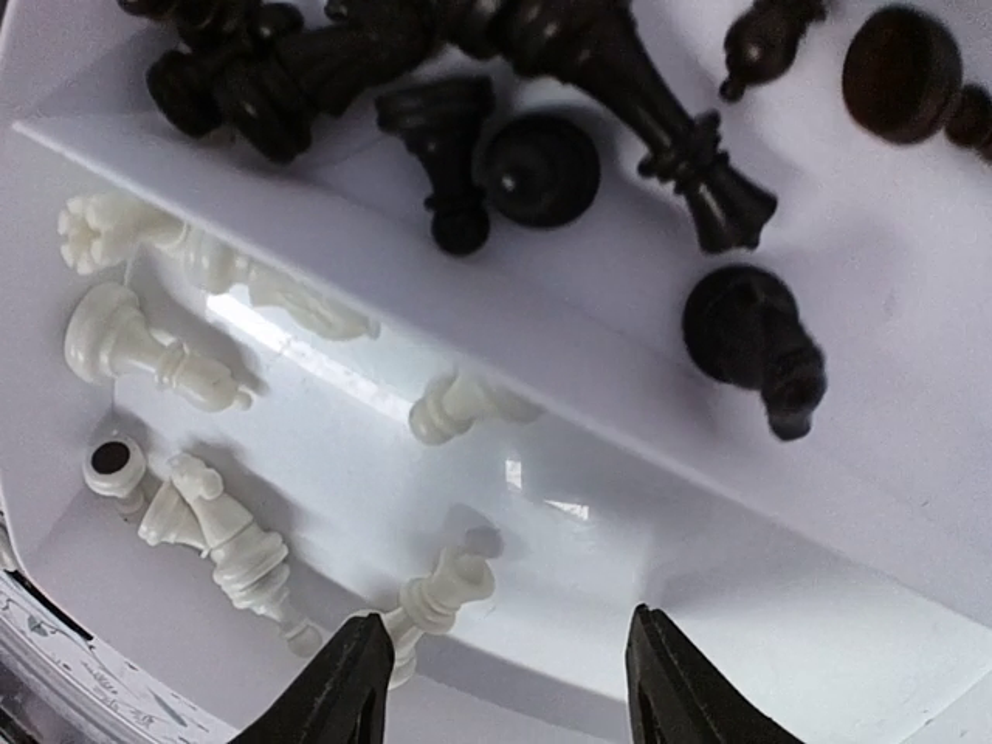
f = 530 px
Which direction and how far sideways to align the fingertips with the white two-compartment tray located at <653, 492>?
right 1 inch
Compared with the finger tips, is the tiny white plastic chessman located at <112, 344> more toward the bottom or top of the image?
top
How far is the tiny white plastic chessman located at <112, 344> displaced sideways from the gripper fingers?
left 3 inches
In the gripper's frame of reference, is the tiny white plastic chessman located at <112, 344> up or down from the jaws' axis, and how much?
up 2 inches
